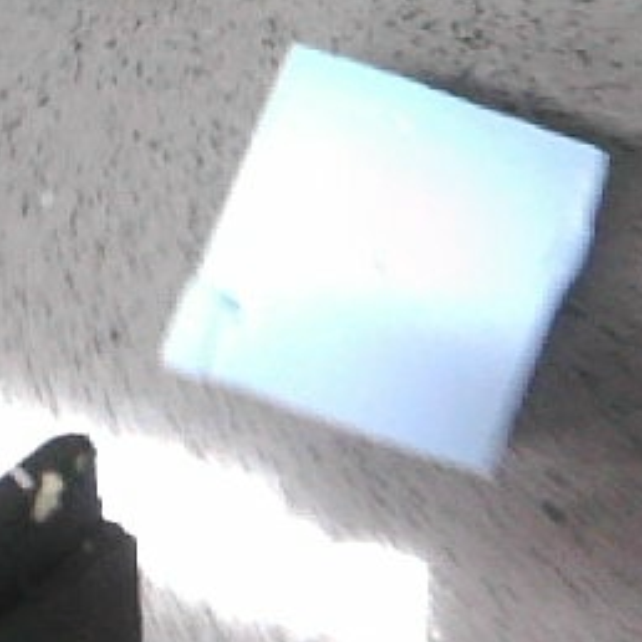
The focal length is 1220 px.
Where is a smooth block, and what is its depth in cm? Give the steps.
Location: (404, 232)
Edges: (331, 421), (448, 96)
Span in the image = sqrt((448 - 331)**2 + (421 - 96)**2) = 345 px
True span ~ 5.9 cm
Depth = focal length * true span / span in the image = 1220 * 5.9 / 345 = 20.9 cm
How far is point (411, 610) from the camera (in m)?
0.260
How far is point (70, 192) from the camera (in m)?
0.271
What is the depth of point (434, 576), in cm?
26.1
